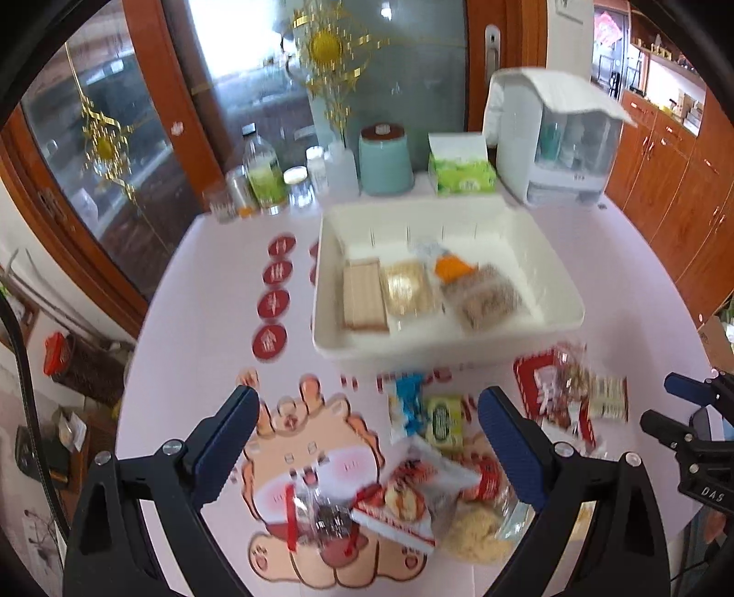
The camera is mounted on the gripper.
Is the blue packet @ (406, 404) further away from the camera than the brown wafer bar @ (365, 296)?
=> Nope.
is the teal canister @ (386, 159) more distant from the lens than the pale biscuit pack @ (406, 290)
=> Yep.
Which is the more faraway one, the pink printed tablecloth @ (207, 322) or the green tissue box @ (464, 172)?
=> The green tissue box.
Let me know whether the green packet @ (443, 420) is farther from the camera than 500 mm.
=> Nope.
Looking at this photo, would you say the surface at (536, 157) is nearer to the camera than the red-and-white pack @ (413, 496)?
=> Nope.
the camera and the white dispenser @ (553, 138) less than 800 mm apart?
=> Yep.
